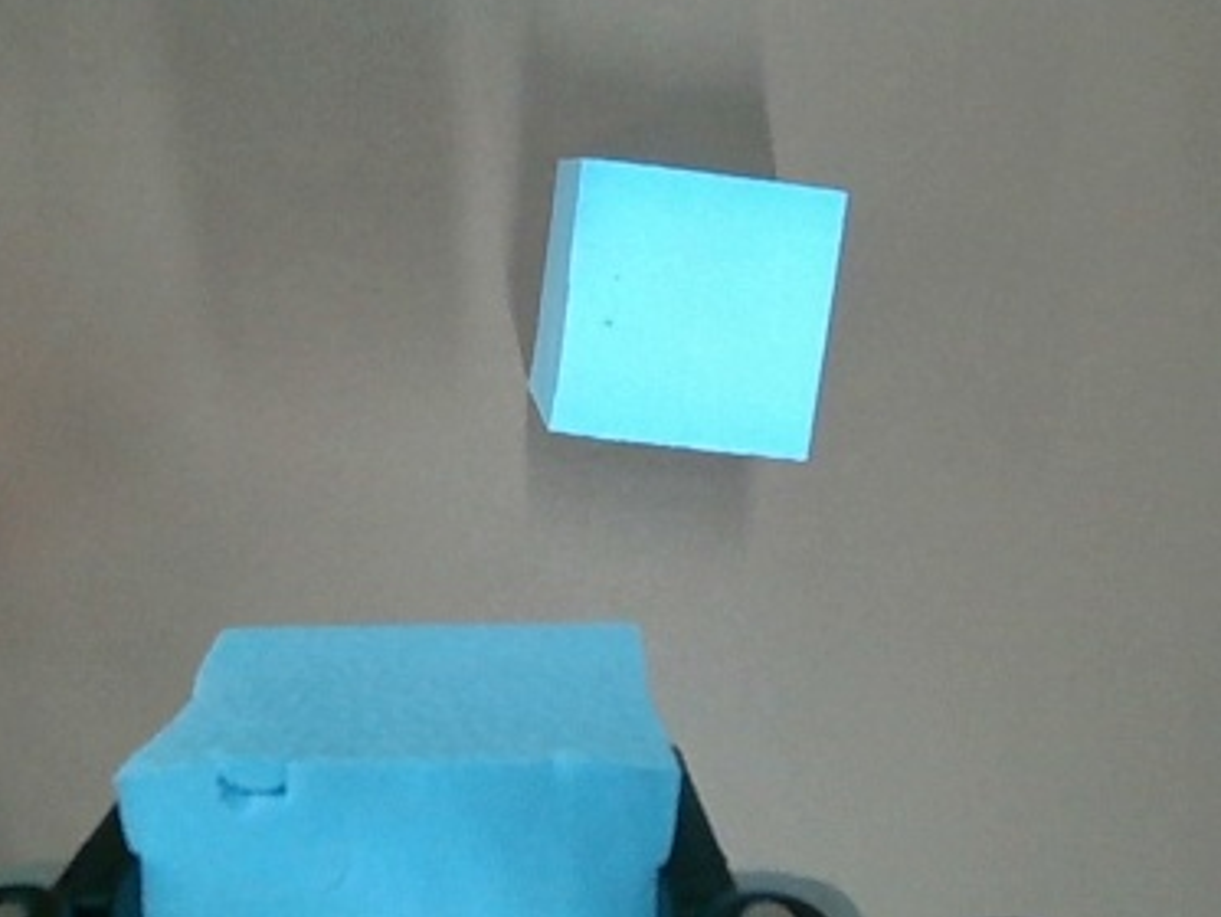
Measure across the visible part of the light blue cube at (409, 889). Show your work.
True span ≈ 5.5 cm
Opposite edges: (142, 889), (682, 889)
Span in pixels = 682 - 142 = 540 px
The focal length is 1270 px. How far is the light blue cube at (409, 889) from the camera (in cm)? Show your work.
Distance = focal length × true span / span in pixels = 1270 × 5.5 / 540 = 12.9 cm
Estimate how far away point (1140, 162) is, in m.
0.34
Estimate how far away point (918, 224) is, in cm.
34.1
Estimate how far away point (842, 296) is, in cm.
34.4
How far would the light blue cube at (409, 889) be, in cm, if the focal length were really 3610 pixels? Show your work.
Distance = focal length × true span / span in pixels = 3610 × 5.5 / 540 = 36.8 cm
